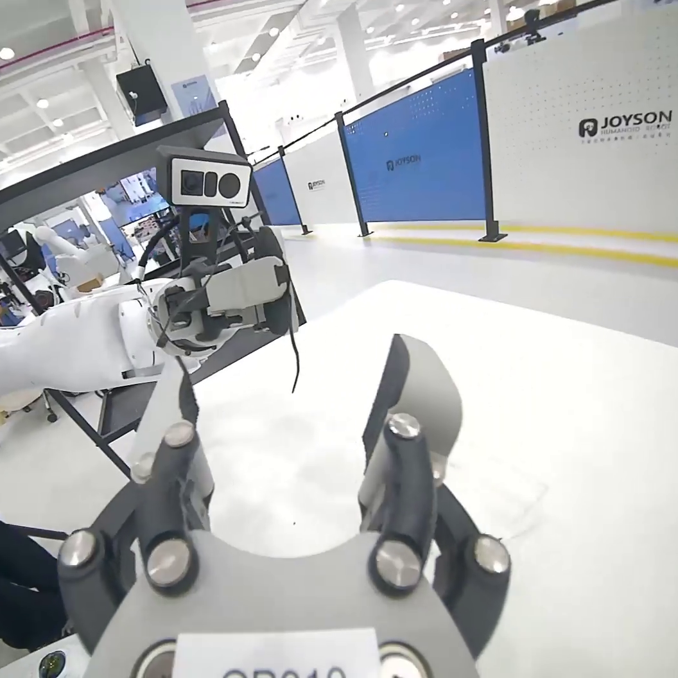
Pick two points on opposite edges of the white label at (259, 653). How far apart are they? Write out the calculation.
Physical span ~ 3.2 cm
Edge pixels: (176, 653), (378, 653)
Span in pixels = 378 - 176 = 202 px
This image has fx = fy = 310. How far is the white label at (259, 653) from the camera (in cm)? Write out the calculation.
Depth = focal length * physical span / span in pixels = 310 * 3.2 / 202 = 4.9 cm
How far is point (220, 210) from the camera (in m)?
0.241
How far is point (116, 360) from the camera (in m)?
0.319
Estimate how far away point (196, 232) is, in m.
0.257
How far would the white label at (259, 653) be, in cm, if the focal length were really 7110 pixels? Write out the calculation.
Depth = focal length * physical span / span in pixels = 7110 * 3.2 / 202 = 112.6 cm
